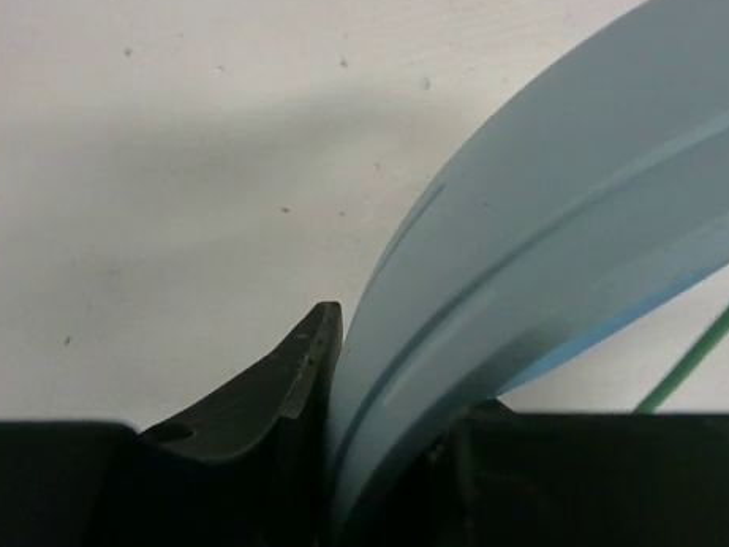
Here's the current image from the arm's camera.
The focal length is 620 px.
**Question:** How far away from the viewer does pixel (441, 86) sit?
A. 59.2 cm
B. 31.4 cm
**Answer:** B.

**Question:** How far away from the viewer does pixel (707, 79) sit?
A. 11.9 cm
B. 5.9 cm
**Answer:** B.

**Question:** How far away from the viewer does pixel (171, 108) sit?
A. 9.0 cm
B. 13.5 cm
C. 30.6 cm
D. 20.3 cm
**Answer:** C.

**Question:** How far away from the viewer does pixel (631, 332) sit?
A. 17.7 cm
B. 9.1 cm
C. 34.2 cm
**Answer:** C.

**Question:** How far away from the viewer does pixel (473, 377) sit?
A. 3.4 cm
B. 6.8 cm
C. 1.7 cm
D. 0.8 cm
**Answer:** B.

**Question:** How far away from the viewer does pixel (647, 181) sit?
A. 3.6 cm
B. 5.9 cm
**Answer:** B.

